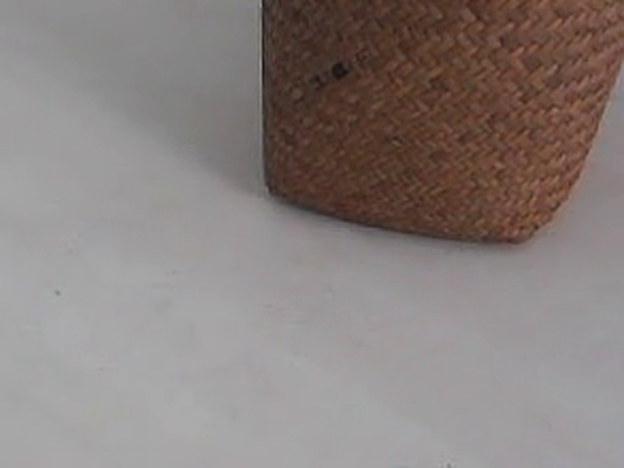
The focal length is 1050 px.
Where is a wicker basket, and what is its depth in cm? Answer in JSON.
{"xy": [452, 58], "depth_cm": 49.1}
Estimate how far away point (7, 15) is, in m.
0.78
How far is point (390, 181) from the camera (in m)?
0.55
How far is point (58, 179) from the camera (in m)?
0.62
